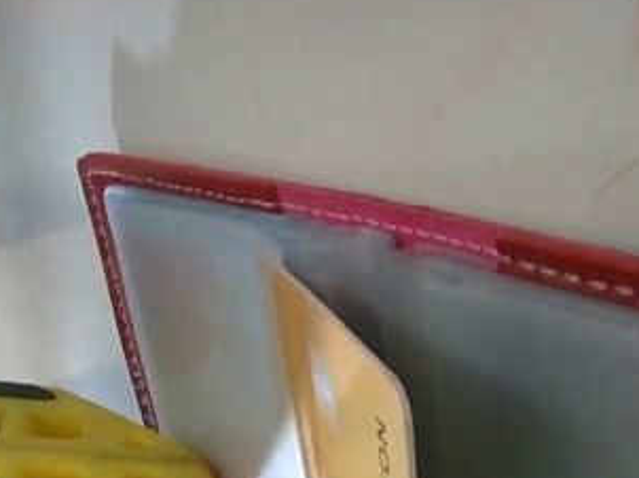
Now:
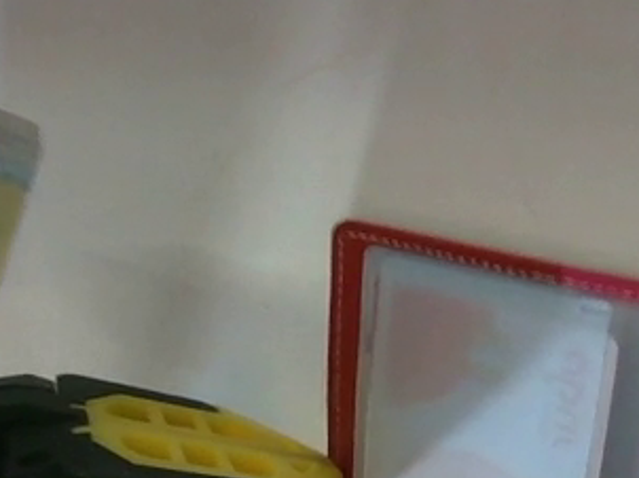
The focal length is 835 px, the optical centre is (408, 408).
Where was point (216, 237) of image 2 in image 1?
[12, 189]
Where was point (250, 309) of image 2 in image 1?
[61, 271]
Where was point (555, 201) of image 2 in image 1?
[263, 86]
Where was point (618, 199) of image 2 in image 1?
[323, 69]
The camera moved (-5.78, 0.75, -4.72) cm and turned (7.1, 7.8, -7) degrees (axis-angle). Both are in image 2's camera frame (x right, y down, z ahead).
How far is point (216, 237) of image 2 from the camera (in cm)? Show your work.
In image 1: (12, 189)
Lens distortion: small
Corrected for the turn = (12, 189) rotated by (-7.1, -7.8, 7) degrees = (-97, 229)
Parallax in x = -97 - 216 = -313 px
Pixels from centre = -97 - 408 = -505 px
Depth = (focal length · move right - pixels from centre · move ahead) / parallax = (835 · (-5.78) - (-505) · (-4.72)) / (-313) = (-4826.3 - 2383.6) / (-313) = -7209.9 / (-313) = 23.0 cm
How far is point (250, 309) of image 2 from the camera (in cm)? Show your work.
In image 1: (61, 271)
Lens distortion: small
Corrected for the turn = (61, 271) rotated by (-7.1, -7.8, 7) degrees = (-59, 320)
Parallax in x = -59 - 250 = -309 px
Pixels from centre = -59 - 408 = -467 px
Depth = (focal length · move right - pixels from centre · move ahead) / parallax = (835 · (-5.78) - (-467) · (-4.72)) / (-309) = (-4826.3 - 2204.24) / (-309) = -7030.54 / (-309) = 22.8 cm
